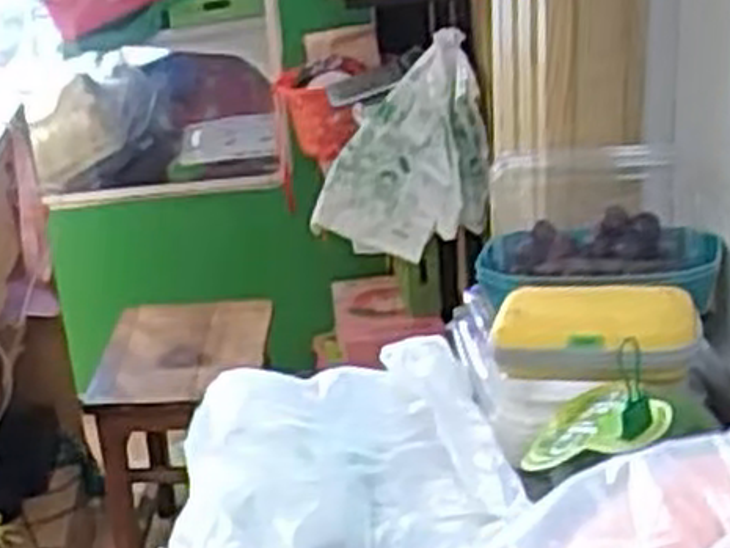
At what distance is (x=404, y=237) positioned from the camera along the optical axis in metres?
1.943

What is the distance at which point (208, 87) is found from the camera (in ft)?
8.477

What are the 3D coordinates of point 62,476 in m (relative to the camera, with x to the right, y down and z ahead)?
(-0.553, 0.369, 2.171)

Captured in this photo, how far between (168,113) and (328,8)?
23.44 inches

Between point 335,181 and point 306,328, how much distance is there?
612mm

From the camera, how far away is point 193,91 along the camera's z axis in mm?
2596

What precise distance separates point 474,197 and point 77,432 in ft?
2.846

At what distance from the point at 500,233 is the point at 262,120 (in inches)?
60.57

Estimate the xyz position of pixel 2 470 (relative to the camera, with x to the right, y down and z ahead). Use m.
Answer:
(-0.635, 0.344, 2.084)

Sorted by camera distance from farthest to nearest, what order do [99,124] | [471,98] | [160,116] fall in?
1. [160,116]
2. [99,124]
3. [471,98]

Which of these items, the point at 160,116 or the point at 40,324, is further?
the point at 160,116

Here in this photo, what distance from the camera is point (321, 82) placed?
2.218 meters

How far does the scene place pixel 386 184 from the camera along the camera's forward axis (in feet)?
6.286

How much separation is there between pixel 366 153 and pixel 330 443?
3.203ft

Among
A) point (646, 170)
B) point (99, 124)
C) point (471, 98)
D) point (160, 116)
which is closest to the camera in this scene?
point (646, 170)

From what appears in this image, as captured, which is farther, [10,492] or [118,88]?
[118,88]

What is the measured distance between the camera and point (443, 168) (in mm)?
1897

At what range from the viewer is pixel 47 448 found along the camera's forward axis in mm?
2136

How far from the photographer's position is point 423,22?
202.5 centimetres

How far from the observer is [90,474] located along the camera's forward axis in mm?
2226

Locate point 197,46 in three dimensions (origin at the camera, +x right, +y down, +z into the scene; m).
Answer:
(-0.326, -0.441, 2.331)

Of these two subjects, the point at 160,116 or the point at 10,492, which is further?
the point at 160,116

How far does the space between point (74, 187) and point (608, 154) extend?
1.650 meters
